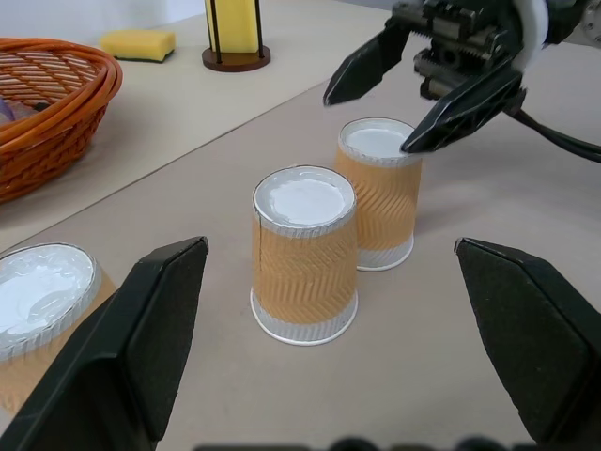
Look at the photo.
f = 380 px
width of the cup at (303, 293) (millimetres): 56
